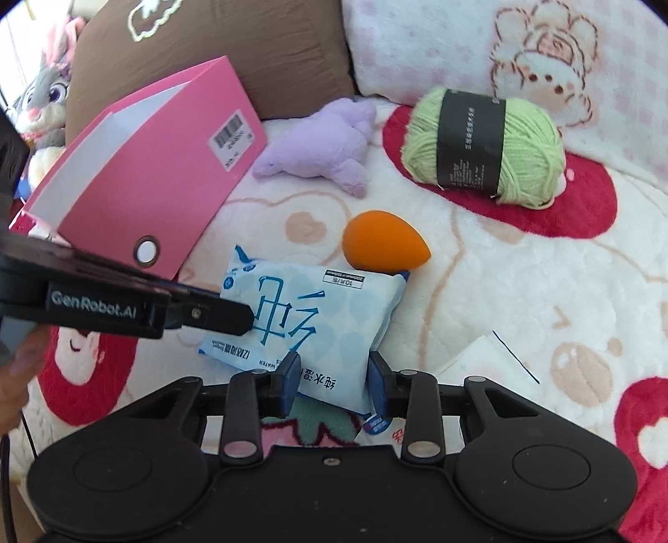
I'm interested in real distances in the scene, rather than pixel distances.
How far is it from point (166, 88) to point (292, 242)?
25.2 centimetres

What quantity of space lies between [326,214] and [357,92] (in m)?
0.190

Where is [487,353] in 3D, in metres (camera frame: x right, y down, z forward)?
(0.077, 0.032, 0.138)

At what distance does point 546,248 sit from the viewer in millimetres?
169

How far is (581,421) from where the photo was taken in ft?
0.383

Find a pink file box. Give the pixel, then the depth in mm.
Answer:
(158, 176), 198 mm

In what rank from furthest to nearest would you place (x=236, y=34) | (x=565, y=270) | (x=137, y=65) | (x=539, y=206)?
(x=137, y=65) > (x=236, y=34) > (x=539, y=206) > (x=565, y=270)

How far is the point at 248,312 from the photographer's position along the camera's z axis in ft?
0.514

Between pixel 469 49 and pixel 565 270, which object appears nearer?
pixel 565 270

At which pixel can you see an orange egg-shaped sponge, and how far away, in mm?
(384, 247), 157 mm

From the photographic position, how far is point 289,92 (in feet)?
0.940

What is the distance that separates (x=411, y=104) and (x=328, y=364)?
0.890ft

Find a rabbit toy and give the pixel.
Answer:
(45,104)

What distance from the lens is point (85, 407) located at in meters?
0.198

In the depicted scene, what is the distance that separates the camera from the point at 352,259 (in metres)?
0.175

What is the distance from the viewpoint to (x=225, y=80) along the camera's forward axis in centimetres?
21.7

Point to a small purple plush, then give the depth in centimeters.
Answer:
[326,146], 22.4 centimeters

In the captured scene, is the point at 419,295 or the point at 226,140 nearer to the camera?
the point at 419,295

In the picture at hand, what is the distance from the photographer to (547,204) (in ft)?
0.593

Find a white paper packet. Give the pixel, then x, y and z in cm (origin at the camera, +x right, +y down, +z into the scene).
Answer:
(479, 359), at (7.3, 3.4, 13.8)

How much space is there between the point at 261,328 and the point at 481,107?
18.8 cm

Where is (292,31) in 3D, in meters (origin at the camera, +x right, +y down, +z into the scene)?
(-0.037, -0.255, 0.226)

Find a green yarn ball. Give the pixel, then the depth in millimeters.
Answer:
[484,146], 158 millimeters
